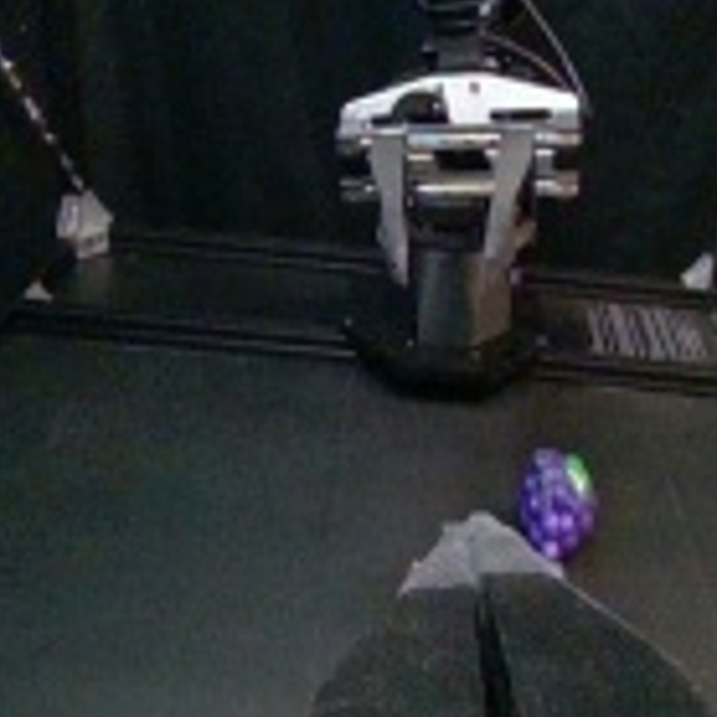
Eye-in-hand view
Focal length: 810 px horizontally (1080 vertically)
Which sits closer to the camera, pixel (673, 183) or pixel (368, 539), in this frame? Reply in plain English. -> Looking at pixel (673, 183) and pixel (368, 539), the camera sits closer to pixel (368, 539).
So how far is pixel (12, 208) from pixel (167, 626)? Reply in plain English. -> Measured point to point, pixel (12, 208) and pixel (167, 626) are 551 millimeters apart.
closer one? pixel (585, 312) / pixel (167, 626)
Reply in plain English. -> Of pixel (167, 626) and pixel (585, 312), the one nearer the lens is pixel (167, 626).
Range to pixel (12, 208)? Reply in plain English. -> The distance from the camera to pixel (12, 208) is 977 millimeters.
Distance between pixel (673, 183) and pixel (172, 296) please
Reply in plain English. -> Measured in 3D, the distance from pixel (673, 183) to pixel (172, 296) is 642 millimeters.
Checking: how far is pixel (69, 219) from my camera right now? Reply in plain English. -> The range from the camera to pixel (69, 219) is 1065 millimeters.
